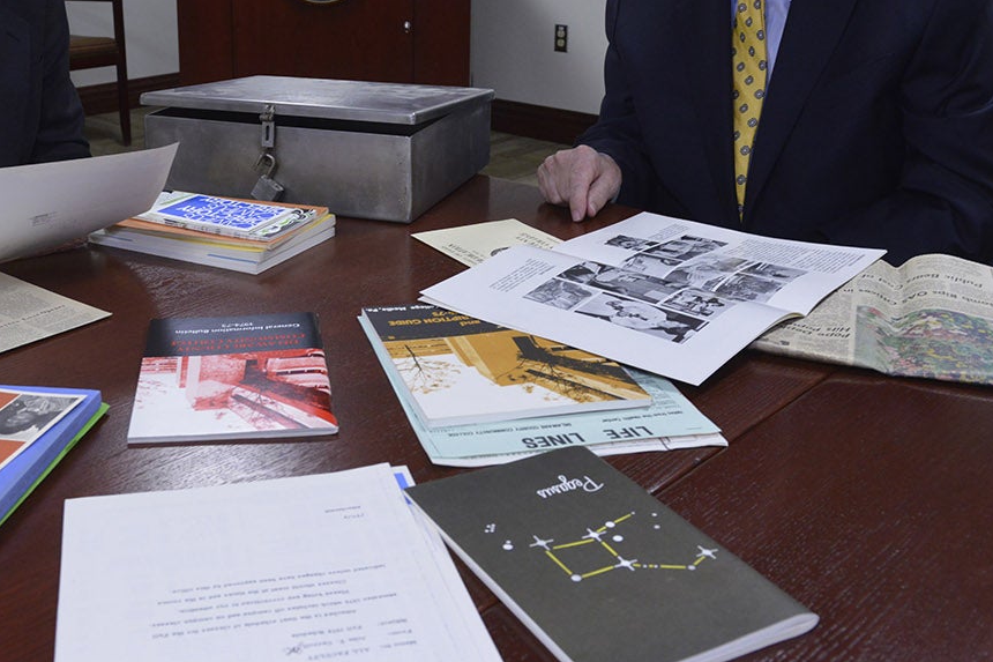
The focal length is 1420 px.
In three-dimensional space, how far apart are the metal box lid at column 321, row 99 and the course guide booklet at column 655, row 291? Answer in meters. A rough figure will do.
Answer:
0.5
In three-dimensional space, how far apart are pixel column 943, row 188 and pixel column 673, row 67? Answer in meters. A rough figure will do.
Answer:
0.4
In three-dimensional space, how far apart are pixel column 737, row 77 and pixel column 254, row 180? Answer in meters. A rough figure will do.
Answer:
0.6
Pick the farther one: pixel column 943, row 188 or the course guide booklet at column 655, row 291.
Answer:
pixel column 943, row 188
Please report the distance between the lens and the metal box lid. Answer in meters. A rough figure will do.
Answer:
1.5
